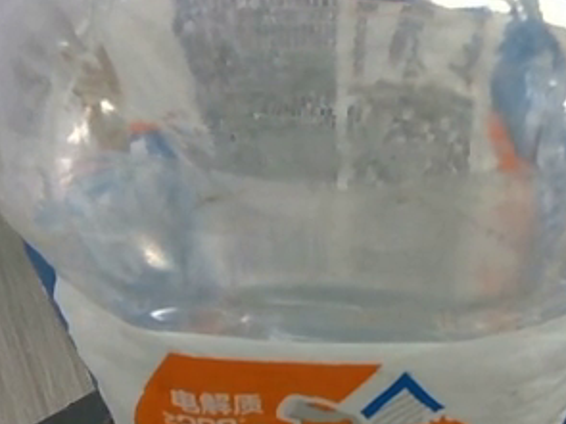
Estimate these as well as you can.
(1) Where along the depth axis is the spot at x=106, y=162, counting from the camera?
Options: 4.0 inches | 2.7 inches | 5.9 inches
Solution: 2.7 inches
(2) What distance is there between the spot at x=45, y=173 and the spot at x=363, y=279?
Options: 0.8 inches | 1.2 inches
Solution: 1.2 inches
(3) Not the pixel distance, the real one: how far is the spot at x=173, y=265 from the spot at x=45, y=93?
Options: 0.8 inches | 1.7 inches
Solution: 0.8 inches
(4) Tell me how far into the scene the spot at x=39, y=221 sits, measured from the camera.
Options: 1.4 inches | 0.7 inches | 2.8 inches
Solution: 2.8 inches
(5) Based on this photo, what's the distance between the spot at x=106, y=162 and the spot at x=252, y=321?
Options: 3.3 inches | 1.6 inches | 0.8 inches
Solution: 0.8 inches
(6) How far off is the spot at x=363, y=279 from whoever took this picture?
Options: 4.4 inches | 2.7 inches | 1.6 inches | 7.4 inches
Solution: 2.7 inches
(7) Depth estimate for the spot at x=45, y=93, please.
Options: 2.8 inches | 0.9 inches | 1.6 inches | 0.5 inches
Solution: 2.8 inches
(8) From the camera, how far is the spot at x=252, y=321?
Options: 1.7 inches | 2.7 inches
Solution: 2.7 inches
